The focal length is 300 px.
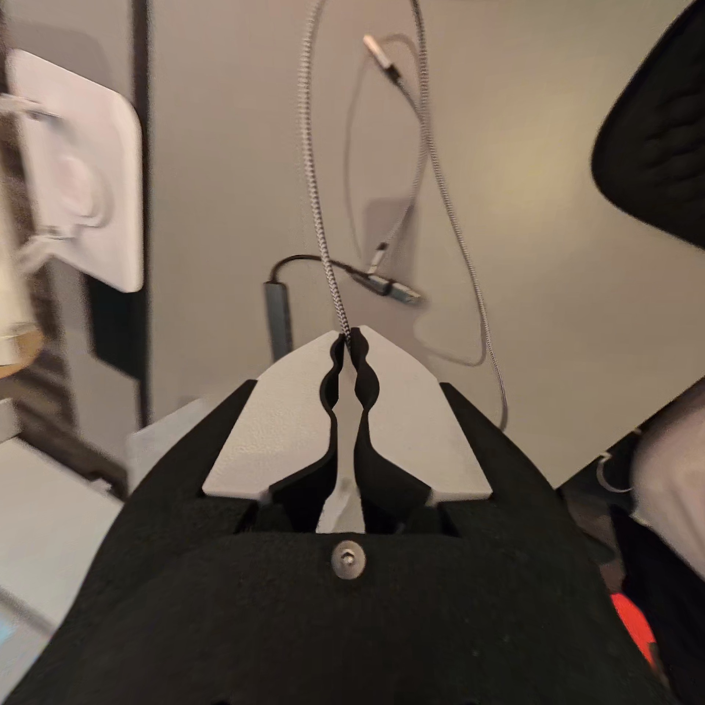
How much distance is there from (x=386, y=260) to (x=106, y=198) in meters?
0.348

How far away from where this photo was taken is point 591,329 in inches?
10.46

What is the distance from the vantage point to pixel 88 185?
13.69 inches

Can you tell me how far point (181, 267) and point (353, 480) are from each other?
0.376 m

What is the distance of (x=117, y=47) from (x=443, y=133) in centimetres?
32.4

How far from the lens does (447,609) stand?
0.144 ft

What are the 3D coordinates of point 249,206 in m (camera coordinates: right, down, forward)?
(-0.109, -0.154, 0.312)

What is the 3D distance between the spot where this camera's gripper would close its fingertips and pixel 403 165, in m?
0.195

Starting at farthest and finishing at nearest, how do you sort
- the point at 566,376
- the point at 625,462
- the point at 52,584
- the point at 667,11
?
the point at 52,584
the point at 625,462
the point at 566,376
the point at 667,11

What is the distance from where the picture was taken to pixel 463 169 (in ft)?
0.800

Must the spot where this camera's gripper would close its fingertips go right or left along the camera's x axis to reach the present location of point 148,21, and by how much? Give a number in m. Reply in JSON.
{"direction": "left", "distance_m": 0.184}

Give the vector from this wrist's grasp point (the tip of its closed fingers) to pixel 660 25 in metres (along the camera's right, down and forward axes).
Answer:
(0.190, -0.193, 0.038)

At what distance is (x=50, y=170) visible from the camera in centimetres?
36.0

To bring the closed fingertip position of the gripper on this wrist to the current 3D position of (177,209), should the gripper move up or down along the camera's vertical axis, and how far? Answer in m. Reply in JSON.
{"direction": "up", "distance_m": 0.156}

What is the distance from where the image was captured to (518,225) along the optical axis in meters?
0.249

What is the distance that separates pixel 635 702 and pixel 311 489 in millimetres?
57

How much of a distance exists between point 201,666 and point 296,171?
0.327 m

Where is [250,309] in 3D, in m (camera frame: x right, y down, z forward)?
(-0.127, -0.054, 0.368)

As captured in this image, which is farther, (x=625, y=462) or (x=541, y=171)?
(x=625, y=462)

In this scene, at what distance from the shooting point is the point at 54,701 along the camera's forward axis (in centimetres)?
3.6

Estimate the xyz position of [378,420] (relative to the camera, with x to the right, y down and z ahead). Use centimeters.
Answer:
(0.7, 1.9, 8.1)

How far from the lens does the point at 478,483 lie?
6.6 cm

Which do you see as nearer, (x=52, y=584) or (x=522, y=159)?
(x=522, y=159)

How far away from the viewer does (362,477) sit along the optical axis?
7.9 centimetres

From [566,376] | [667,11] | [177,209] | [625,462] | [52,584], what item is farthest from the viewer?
[52,584]

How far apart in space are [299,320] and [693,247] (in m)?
0.348

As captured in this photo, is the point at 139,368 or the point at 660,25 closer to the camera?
the point at 660,25
